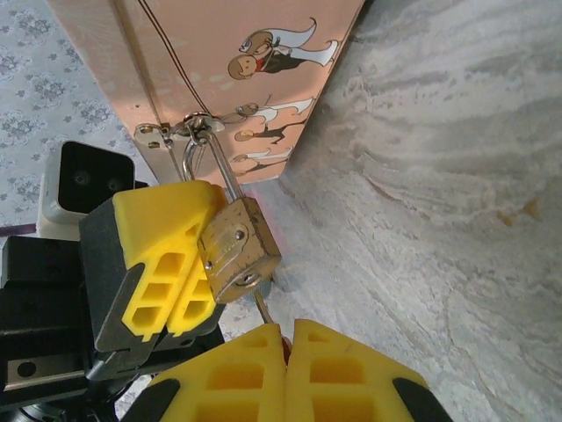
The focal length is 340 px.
Please tell me the depth of the keyhole located at (250, 280) as seen from the camera. [centimetres] I'd say 11.9 cm.
Does pixel (216, 356) lie farther from the camera than pixel (310, 25)? Yes or no? no
Depth-wise, pixel (87, 194) or the pink box located at (219, 79): which comes first? I'd say the pink box located at (219, 79).
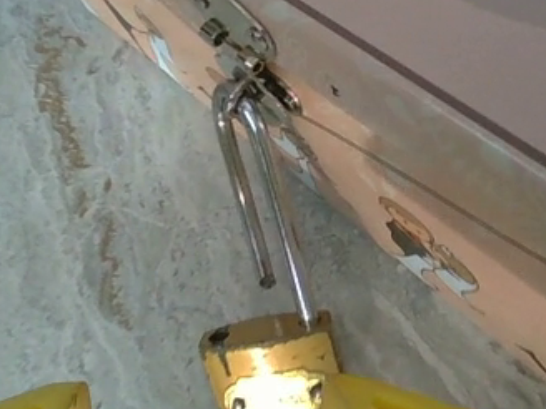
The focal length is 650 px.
Please tell me the depth of the pink box located at (531, 15) as seen from the camera. [centimetres] I'd say 9.3 cm.
Does the padlock located at (270, 381) lie farther from the camera than pixel (29, 206)? Yes or no? no
Depth-wise, pixel (495, 19) or pixel (335, 285): which comes first? I'd say pixel (495, 19).
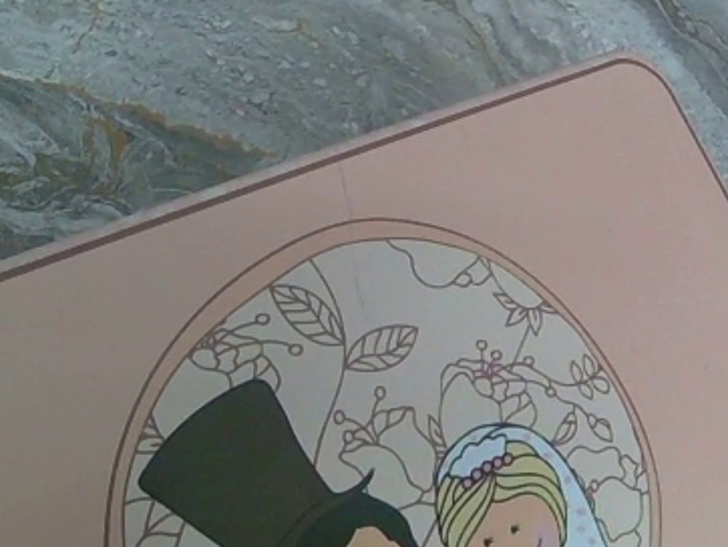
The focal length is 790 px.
Please tell me the depth of the pink box located at (37, 409) as seen from the camera. [centimetres] I'd say 13.6 cm.
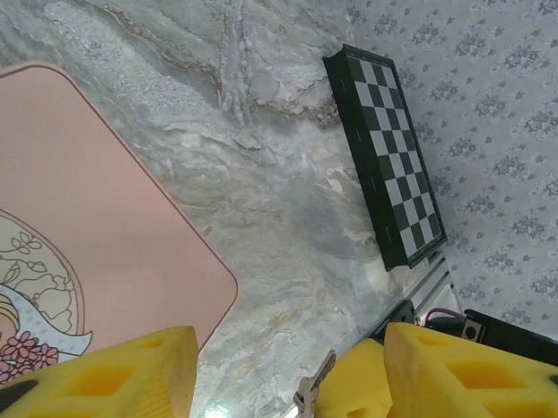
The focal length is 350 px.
Please tell me the depth of the key located at (313, 395) as seen from the camera. [centimetres] I'd say 12.1 cm.
